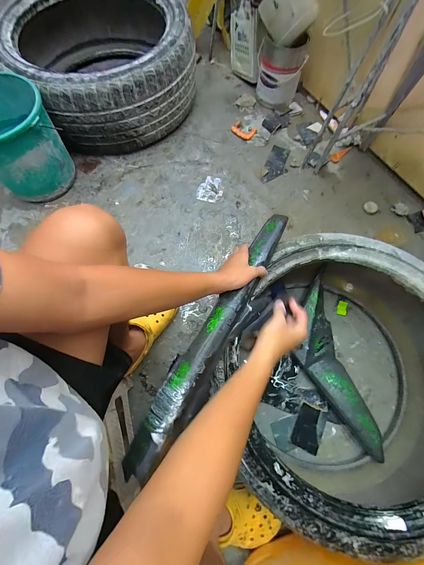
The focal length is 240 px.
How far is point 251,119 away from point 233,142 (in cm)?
14.1

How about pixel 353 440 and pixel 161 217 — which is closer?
pixel 353 440

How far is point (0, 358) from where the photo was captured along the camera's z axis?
0.237 metres

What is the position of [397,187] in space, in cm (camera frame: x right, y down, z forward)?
(68.1, -34.8, 88.3)

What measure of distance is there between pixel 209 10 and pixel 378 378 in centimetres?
160.5

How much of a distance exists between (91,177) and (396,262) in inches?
38.31

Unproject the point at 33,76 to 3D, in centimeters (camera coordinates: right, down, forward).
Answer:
(-51.3, -59.0, 69.1)

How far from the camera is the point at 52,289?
0.249 meters

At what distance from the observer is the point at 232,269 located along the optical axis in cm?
44.4

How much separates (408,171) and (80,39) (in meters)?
1.485

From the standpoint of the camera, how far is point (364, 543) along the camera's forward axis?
37.3 cm

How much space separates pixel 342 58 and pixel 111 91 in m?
0.838

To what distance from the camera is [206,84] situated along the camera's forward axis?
1034mm

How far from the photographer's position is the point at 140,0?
0.917m

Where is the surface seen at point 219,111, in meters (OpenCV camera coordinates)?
(0.030, -0.719, 1.013)

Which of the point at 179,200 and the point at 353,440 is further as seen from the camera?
the point at 179,200

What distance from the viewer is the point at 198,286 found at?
1.279ft

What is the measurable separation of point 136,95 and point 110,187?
0.295 metres

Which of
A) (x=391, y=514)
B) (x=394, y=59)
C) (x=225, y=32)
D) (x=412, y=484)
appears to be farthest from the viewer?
(x=225, y=32)

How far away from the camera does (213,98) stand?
104.8 centimetres

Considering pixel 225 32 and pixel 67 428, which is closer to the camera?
pixel 67 428

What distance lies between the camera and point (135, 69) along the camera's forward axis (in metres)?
0.709

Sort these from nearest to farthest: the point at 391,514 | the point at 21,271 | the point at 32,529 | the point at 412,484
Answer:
the point at 32,529 → the point at 21,271 → the point at 391,514 → the point at 412,484
